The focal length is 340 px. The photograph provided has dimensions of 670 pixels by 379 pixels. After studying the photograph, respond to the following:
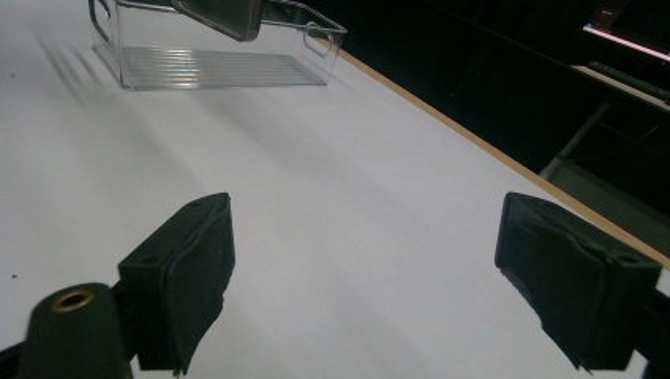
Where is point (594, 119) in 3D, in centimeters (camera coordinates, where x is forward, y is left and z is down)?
(138.5, -106.0, -28.5)

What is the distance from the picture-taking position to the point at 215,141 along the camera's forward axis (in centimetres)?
28.3

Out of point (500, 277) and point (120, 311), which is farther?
point (500, 277)

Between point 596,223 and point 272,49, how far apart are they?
1.502 ft

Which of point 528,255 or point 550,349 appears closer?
point 528,255

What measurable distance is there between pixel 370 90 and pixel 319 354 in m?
0.404

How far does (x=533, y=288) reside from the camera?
3.31 inches

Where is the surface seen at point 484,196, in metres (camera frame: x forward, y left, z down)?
(0.354, -0.155, 0.008)

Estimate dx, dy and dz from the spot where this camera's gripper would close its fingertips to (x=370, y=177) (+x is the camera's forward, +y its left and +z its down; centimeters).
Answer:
(20.2, -2.4, -1.7)

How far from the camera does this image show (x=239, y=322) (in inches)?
6.70

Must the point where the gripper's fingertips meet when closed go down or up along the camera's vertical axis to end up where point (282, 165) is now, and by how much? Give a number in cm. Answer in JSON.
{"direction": "up", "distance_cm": 2.7}

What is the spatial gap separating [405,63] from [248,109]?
139.6 centimetres

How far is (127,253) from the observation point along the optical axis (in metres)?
0.181

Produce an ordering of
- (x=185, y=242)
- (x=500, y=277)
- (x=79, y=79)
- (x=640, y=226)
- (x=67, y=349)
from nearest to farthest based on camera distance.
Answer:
(x=67, y=349) → (x=185, y=242) → (x=500, y=277) → (x=79, y=79) → (x=640, y=226)

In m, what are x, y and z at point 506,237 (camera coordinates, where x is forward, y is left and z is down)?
(0.095, -0.048, 0.013)

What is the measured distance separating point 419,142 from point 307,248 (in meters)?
0.240

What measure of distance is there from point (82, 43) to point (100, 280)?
294 mm

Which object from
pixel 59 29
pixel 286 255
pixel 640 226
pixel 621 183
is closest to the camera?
pixel 286 255

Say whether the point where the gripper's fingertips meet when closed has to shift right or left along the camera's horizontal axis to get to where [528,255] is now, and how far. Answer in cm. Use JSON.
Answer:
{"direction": "right", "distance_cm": 3.9}

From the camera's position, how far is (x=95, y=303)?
0.059 meters

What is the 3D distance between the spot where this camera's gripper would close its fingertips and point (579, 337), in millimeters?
64

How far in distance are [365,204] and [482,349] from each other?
130mm

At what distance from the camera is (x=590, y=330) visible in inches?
2.71

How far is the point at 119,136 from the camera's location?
0.825 ft

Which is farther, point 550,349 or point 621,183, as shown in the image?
point 621,183

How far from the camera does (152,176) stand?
231 millimetres

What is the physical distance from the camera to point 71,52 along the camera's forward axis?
1.052 feet
